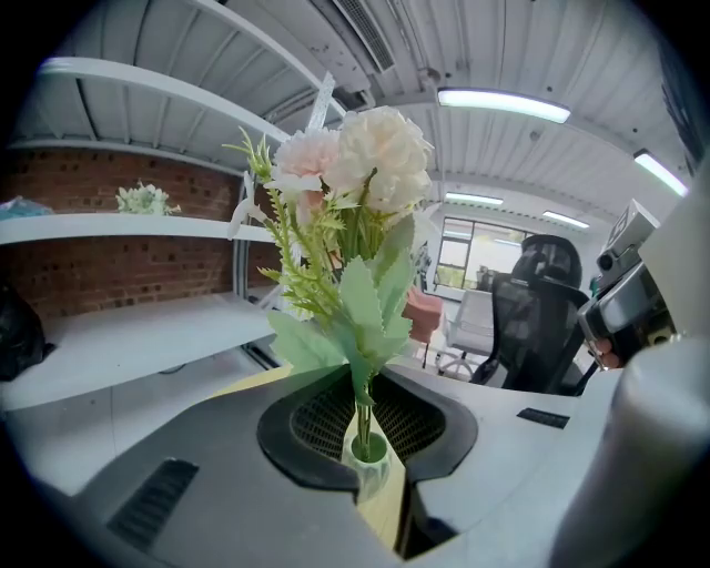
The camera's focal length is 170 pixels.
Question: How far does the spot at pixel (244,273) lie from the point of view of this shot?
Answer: 108.8 centimetres

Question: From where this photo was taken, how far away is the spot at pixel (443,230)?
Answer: 490.5 centimetres

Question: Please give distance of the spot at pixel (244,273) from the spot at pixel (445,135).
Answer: 305.8 centimetres

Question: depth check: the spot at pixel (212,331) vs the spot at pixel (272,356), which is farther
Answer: The spot at pixel (272,356)

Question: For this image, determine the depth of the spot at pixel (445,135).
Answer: 182.2 centimetres

